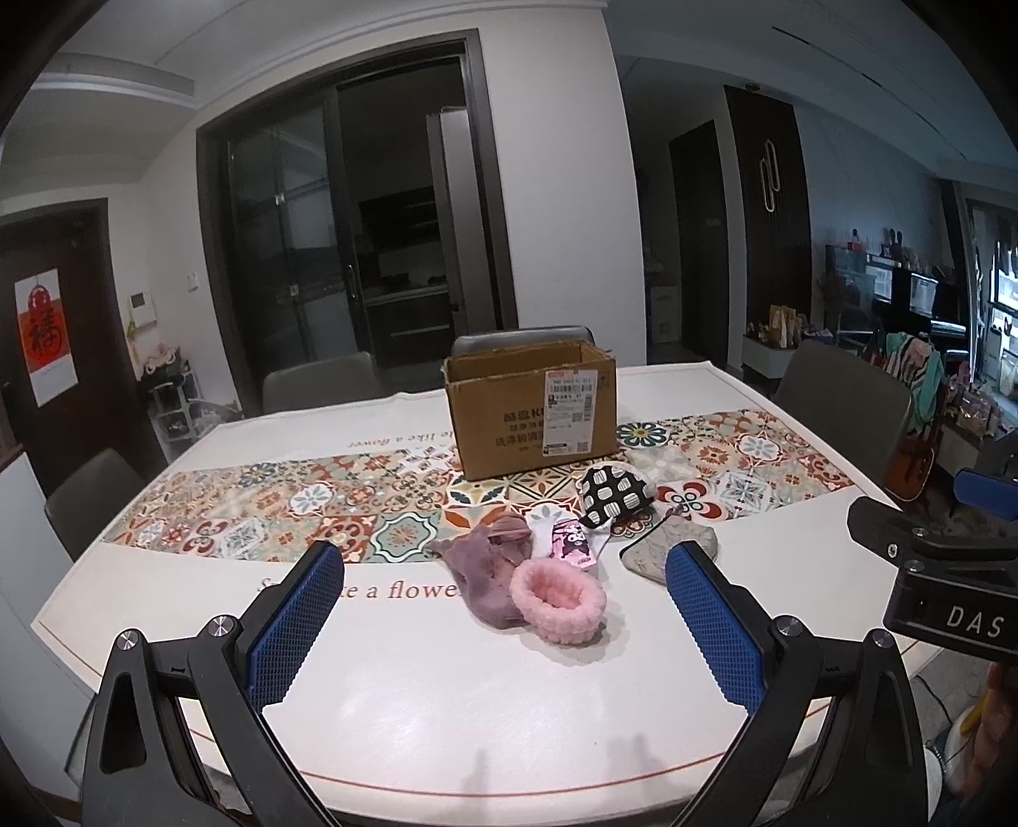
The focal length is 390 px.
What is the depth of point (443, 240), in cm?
172.3
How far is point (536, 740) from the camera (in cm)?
22.4
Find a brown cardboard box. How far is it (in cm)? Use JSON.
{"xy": [496, 389], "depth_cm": 49.9}
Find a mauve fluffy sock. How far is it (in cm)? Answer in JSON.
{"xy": [482, 561], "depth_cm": 36.0}
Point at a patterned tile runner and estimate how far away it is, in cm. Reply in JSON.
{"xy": [730, 463], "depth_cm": 50.8}
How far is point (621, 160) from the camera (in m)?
1.319
